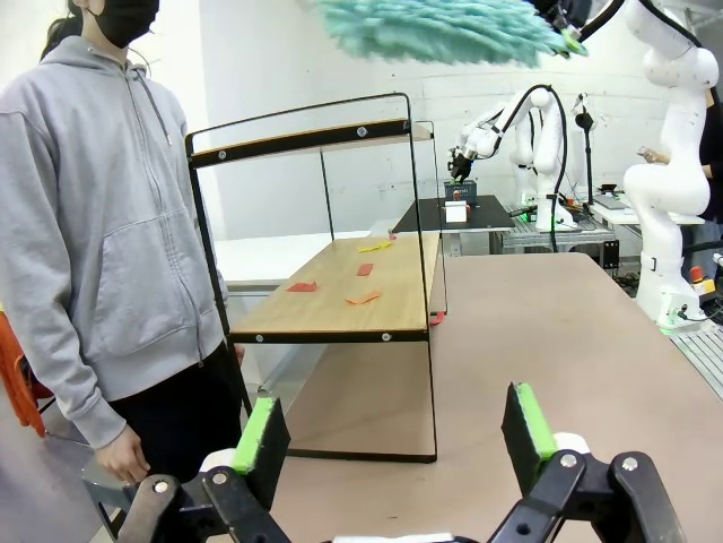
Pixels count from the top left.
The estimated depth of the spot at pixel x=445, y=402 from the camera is 20.0 inches.
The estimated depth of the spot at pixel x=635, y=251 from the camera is 128.1 inches.
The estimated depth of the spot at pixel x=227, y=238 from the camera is 79.2 inches.
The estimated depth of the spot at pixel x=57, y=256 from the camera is 16.5 inches.
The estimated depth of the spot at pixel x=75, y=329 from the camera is 18.4 inches.
